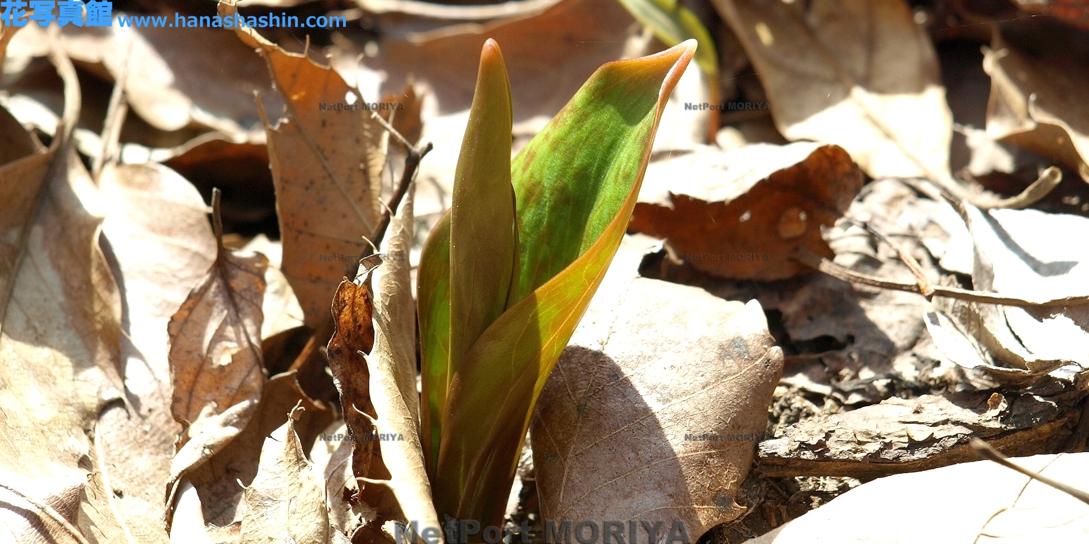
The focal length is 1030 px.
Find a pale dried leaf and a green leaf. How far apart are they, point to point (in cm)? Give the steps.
Pale dried leaf: pixel (148, 310), depth ≈ 22.4 cm
Green leaf: pixel (550, 270), depth ≈ 18.2 cm
Difference in the image plane ≈ 8.8 cm
Depth difference = 22.4 - 18.2 = 4.2 cm
Distance = √(difference in the image plane² + depth difference²) = √(8.8² + 4.2²) = 9.8 cm
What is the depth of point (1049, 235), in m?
0.216
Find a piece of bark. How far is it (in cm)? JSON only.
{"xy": [917, 435], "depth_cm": 18.6}
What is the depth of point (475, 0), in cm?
34.0
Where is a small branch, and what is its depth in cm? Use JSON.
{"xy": [401, 187], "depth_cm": 21.3}
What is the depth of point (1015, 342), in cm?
19.3
